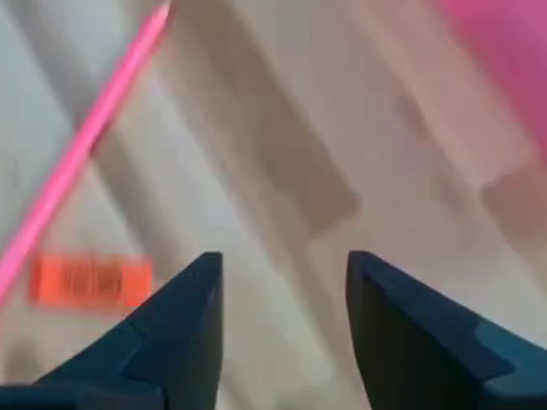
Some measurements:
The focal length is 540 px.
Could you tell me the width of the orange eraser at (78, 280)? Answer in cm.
2.1cm

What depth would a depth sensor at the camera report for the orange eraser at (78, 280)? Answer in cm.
21.6cm

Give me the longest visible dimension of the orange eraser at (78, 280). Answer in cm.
4.9cm

